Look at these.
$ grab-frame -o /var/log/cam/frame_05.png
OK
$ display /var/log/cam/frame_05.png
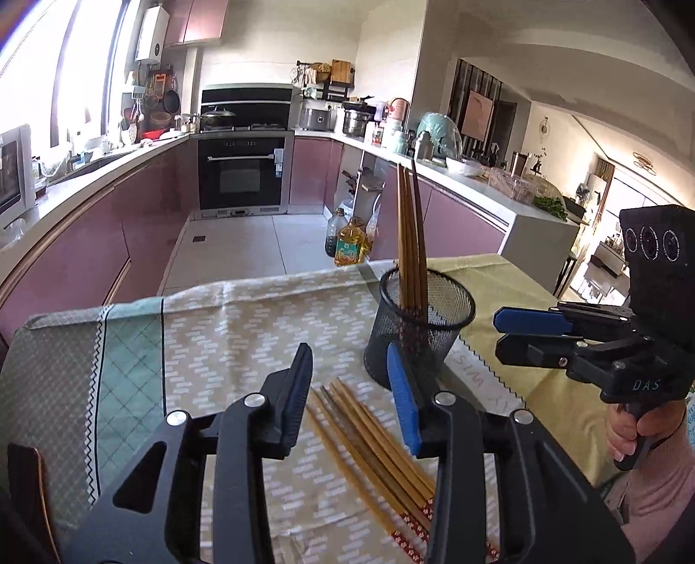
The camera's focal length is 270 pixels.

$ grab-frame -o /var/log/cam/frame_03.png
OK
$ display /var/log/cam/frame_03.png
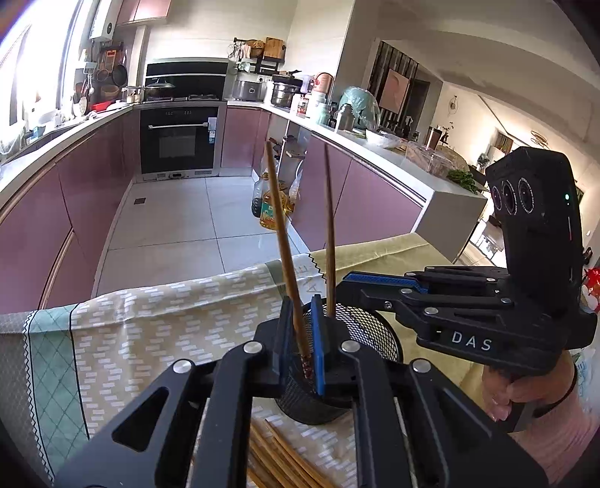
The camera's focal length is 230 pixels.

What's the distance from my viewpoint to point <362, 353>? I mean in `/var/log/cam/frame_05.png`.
0.29 m
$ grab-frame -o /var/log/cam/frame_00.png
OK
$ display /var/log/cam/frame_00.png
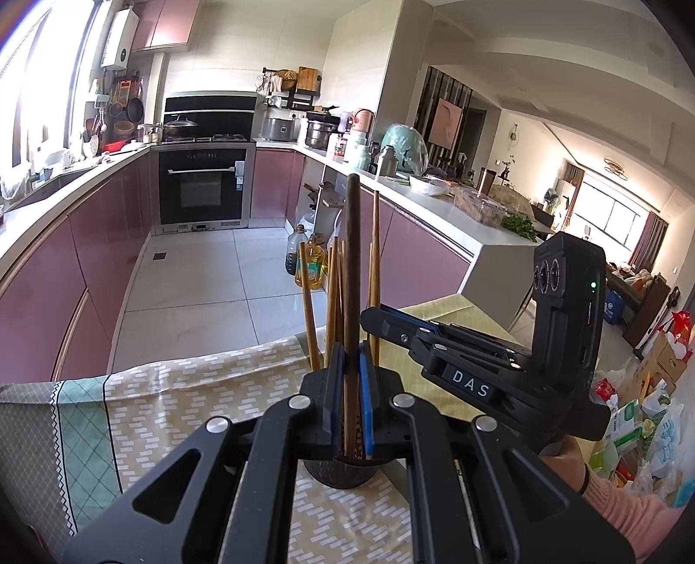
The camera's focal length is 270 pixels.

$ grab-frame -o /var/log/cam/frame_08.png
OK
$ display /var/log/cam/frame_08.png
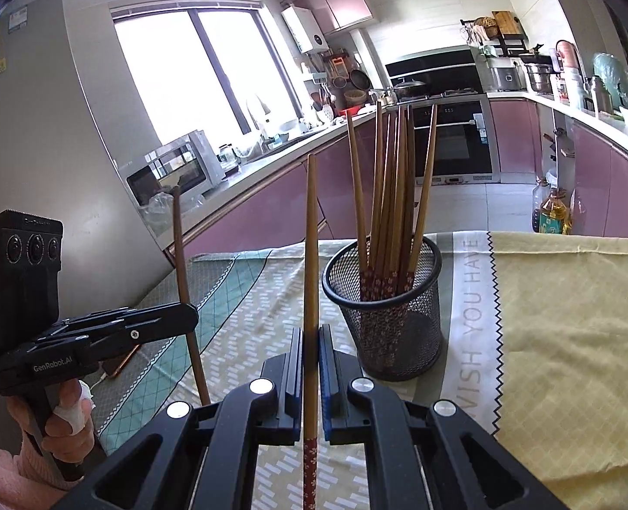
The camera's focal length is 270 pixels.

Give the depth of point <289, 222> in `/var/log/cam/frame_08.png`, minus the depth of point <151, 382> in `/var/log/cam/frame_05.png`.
0.92 m
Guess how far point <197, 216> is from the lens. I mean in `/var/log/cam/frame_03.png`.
1.63 m
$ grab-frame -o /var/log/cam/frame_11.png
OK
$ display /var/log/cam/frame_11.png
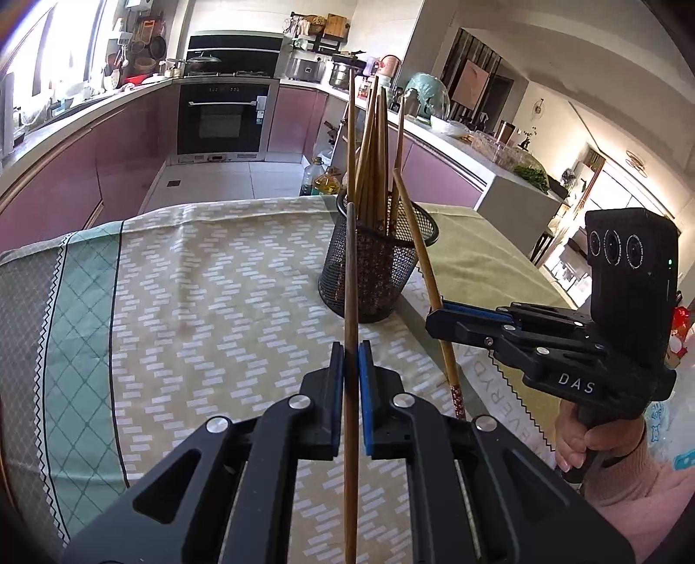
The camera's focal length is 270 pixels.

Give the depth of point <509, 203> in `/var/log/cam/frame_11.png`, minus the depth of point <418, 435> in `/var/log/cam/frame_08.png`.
0.71 m
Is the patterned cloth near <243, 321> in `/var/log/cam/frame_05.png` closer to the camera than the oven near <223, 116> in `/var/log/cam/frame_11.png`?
yes
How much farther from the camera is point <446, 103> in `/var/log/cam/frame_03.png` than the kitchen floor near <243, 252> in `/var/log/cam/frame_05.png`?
1.57 m
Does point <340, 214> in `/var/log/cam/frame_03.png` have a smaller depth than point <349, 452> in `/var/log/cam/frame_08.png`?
no
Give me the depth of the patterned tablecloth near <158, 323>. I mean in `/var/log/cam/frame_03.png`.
0.21 m
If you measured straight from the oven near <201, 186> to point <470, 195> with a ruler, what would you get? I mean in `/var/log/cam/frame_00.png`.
2.01 m
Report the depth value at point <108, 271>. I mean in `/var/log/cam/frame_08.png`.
0.48 m
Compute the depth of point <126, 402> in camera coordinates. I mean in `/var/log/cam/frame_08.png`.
0.28 m
